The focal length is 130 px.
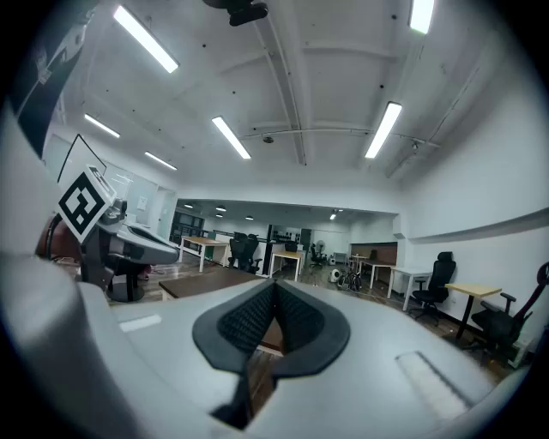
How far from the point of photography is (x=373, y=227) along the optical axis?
4325mm

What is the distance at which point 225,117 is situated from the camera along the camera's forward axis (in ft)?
7.546

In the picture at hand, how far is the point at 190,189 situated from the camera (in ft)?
15.090

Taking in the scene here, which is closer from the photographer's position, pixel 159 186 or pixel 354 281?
pixel 354 281

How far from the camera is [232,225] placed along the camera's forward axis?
519.0 cm

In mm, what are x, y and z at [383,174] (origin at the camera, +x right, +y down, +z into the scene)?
(2984, -1177, 2951)

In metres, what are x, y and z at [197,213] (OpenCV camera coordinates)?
(-3.408, -0.098, 4.993)

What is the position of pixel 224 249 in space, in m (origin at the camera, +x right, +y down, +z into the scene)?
(-1.679, 1.060, 3.820)

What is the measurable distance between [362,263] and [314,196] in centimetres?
334.1

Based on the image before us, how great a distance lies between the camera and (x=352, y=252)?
16.719 feet

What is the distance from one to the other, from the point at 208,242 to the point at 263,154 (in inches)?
116.93

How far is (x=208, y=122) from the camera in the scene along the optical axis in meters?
2.359

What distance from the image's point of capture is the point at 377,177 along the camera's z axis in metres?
2.986

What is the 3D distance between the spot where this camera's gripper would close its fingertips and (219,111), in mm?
3222

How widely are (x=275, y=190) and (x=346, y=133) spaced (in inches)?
90.75

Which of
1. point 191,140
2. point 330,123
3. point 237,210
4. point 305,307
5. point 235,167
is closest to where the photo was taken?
point 305,307

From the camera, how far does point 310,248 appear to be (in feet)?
17.135

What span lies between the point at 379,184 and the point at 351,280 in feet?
8.883

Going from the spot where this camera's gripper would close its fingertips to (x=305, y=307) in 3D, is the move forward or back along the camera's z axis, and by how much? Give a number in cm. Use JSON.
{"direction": "back", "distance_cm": 3.7}

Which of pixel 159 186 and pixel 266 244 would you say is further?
pixel 159 186

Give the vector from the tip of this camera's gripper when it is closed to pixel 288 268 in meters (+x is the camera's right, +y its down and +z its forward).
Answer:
(0.442, 2.065, 4.870)

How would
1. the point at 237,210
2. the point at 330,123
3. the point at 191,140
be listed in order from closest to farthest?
the point at 330,123
the point at 191,140
the point at 237,210

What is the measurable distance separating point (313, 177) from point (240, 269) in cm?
297.0

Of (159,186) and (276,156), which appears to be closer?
(276,156)

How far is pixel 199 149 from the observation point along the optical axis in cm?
334.5

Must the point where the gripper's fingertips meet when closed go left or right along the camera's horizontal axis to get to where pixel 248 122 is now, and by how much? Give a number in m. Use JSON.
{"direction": "left", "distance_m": 0.641}

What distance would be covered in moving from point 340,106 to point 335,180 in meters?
1.883
